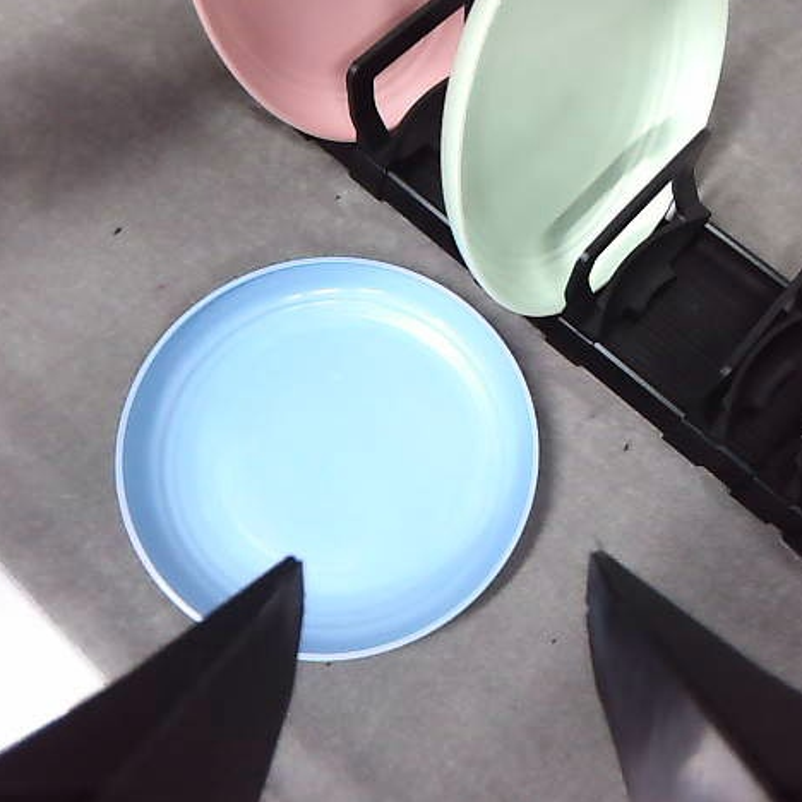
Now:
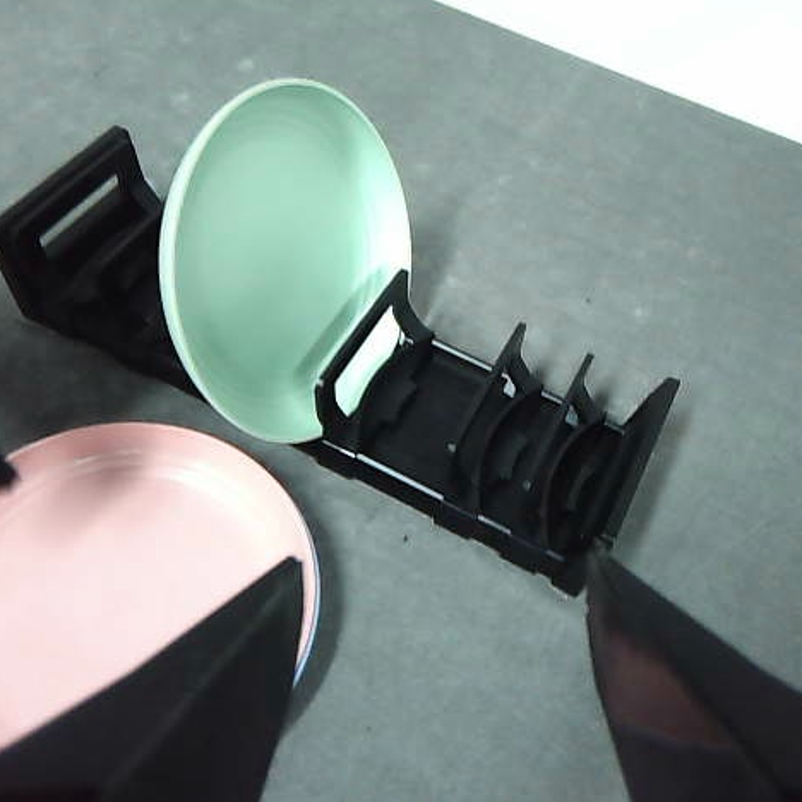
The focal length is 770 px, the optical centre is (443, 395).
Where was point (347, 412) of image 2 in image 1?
[592, 291]
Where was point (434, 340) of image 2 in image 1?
[707, 222]
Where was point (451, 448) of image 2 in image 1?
[726, 370]
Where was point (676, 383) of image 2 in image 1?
out of view
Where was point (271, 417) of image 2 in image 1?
[511, 279]
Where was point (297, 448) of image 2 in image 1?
[528, 320]
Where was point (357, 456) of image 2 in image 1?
[594, 344]
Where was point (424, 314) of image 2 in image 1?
[698, 186]
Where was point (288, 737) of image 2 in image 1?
[470, 625]
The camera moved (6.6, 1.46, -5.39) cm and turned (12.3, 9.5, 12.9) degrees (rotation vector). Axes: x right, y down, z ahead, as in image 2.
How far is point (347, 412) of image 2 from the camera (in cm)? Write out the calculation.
Same point in image 1: (592, 291)
Lens distortion: small
Without the rotation = (592, 291) rotated by (-12.3, -9.5, -12.9) degrees = (455, 441)
Disparity in x = 455 − 347 = 108 px
Pixels from centre = 455 − 443 = 12 px
Depth = (focal length × move right − pixels from centre × move ahead) ÷ disparity = (770 × 6.6 − 12 × (-5.39)) ÷ 108 = (5082 − (-64.68)) ÷ 108 = 5146.68 ÷ 108 = 47.7 cm
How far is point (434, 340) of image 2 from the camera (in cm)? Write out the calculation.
Same point in image 1: (707, 222)
Lens distortion: small
Without the rotation = (707, 222) rotated by (-12.3, -9.5, -12.9) degrees = (542, 356)
Disparity in x = 542 − 434 = 108 px
Pixels from centre = 542 − 443 = 99 px
Depth = (focal length × move right − pixels from centre × move ahead) ÷ disparity = (770 × 6.6 − 99 × (-5.39)) ÷ 108 = (5082 − (-533.61)) ÷ 108 = 5615.61 ÷ 108 = 52.0 cm
